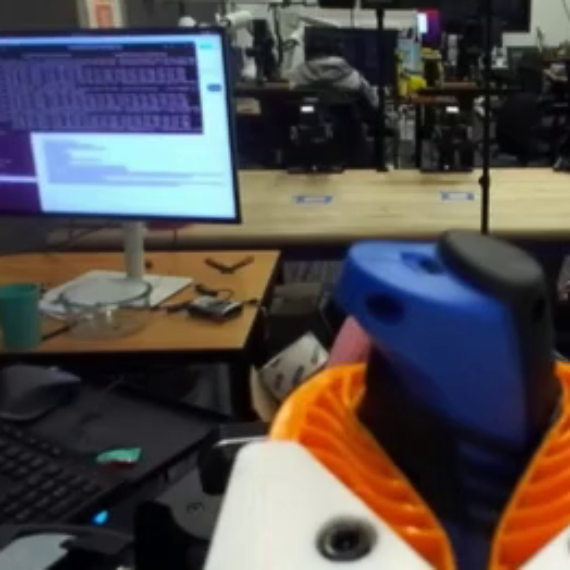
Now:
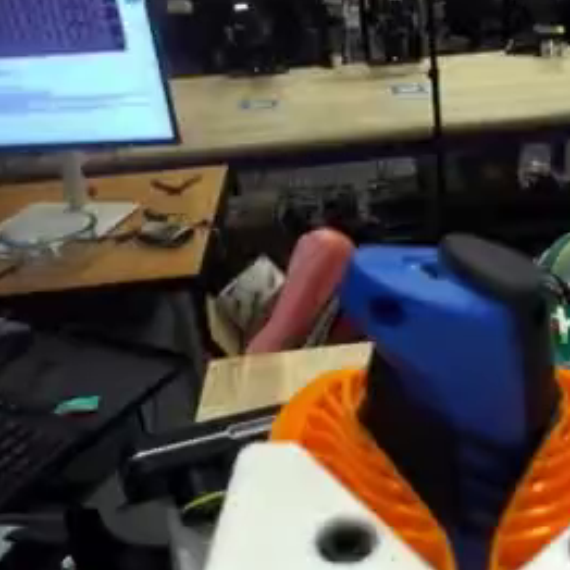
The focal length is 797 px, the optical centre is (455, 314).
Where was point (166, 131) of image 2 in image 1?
[229, 211]
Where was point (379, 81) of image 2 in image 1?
[430, 186]
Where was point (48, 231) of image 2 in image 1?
[105, 296]
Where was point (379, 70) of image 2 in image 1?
[430, 177]
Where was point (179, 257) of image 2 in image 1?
[225, 331]
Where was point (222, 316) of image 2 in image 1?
[264, 388]
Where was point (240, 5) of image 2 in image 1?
[306, 107]
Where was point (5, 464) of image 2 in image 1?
[43, 504]
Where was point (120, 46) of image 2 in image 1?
[197, 130]
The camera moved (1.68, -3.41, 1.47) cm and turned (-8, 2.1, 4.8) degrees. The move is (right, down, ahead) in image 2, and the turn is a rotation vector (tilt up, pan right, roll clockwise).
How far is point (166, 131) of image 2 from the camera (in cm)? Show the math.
Match in image 1: (229, 211)
Lens distortion: small
Without the rotation = (229, 211) rotated by (8, -2.1, -4.8) degrees = (178, 115)
Disparity in y = 115 - 131 = -16 px
Pixels from centre = 115 - 314 = -199 px
Depth = (focal length * move down - pixels from centre * move ahead) / disparity = (797 * (-3.41) - (-199) * 1.47) / (-16) = (-2717.77 - (-292.53)) / (-16) = -2425.24 / (-16) = 151.6 cm
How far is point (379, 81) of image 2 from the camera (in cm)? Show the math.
Match in image 1: (430, 186)
Lens distortion: small
Without the rotation = (430, 186) rotated by (8, -2.1, -4.8) degrees = (384, 72)
Disparity in y = 72 - 81 = -9 px, too small to triangulate
Estimated depth ≈ 271.4 cm
